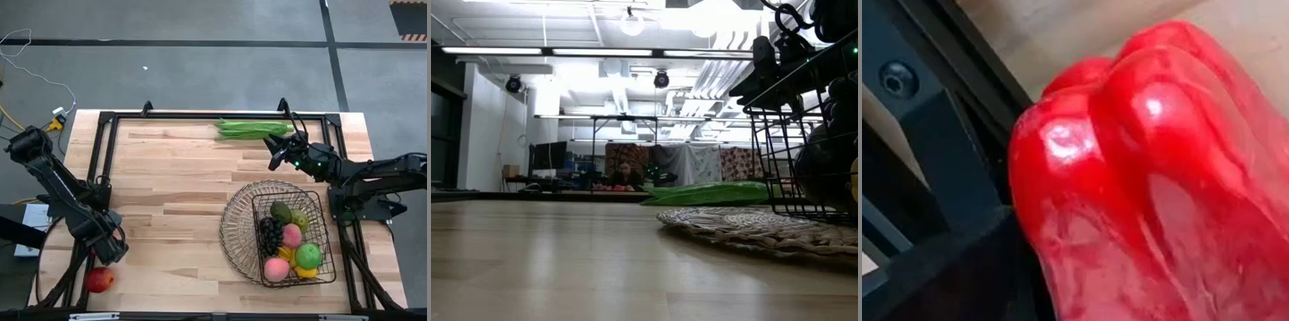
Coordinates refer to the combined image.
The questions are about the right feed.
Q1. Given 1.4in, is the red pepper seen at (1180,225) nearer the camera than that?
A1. No.

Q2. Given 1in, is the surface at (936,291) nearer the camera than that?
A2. No.

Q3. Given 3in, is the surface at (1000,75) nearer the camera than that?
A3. No.

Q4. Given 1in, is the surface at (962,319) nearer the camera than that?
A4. No.

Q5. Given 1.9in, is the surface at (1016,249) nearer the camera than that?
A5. No.

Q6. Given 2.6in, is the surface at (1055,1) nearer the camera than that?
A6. No.

